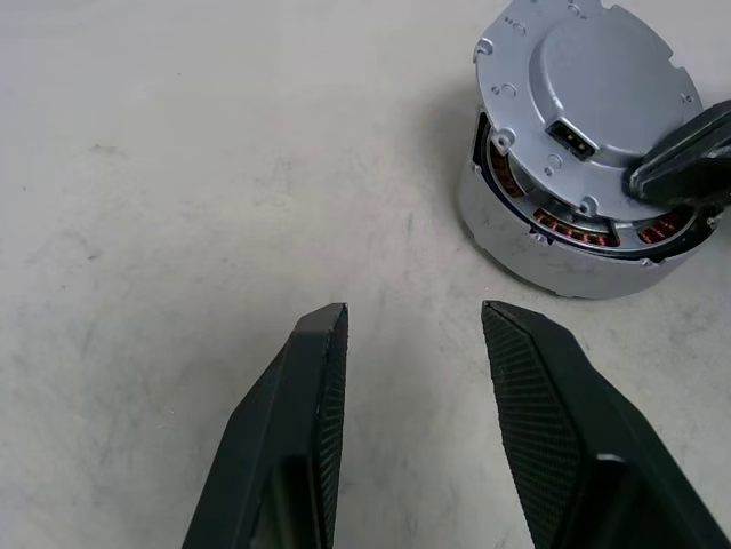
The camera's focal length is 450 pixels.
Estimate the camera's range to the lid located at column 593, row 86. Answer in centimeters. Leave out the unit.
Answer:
13.9
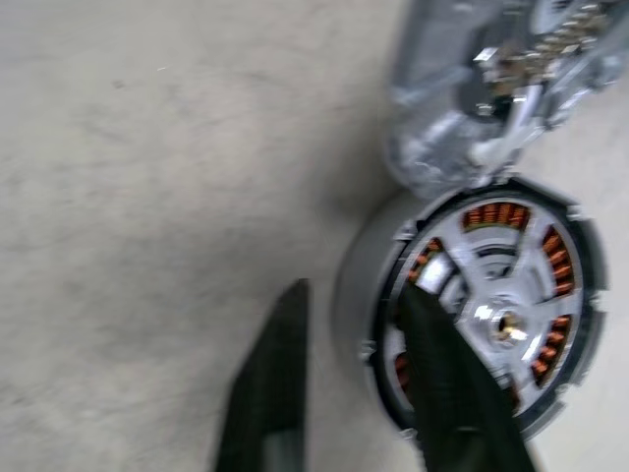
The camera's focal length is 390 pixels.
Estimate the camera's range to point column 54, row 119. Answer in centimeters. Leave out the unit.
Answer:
8.9
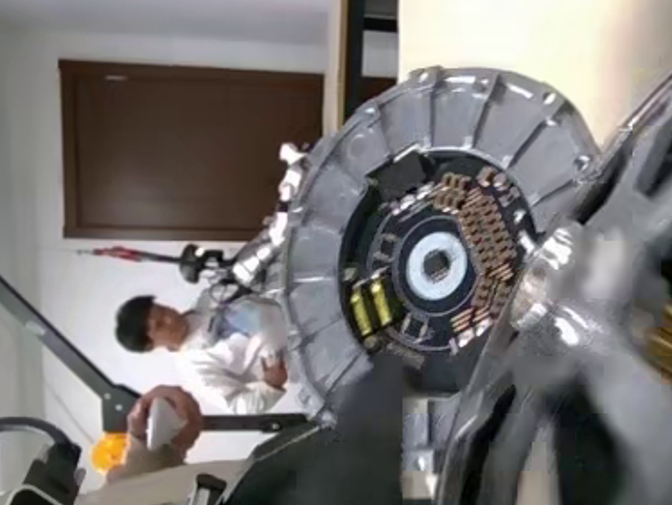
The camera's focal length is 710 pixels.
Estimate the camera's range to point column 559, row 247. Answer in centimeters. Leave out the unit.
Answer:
8.9
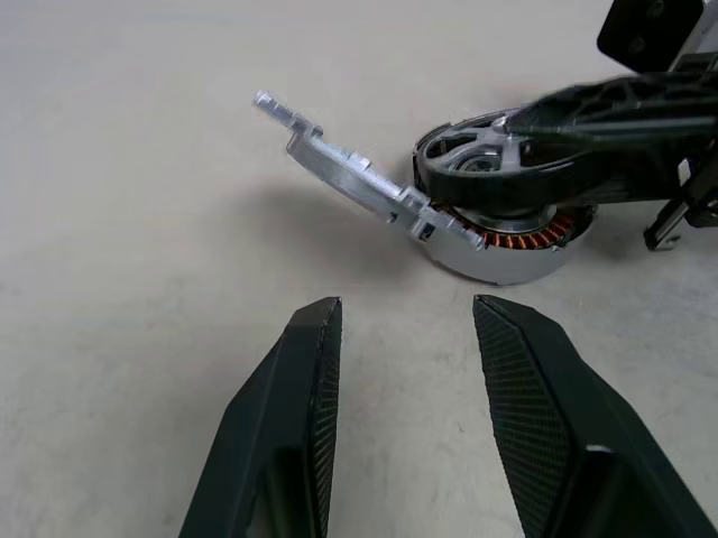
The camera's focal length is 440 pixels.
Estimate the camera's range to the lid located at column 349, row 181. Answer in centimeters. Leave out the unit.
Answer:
13.8
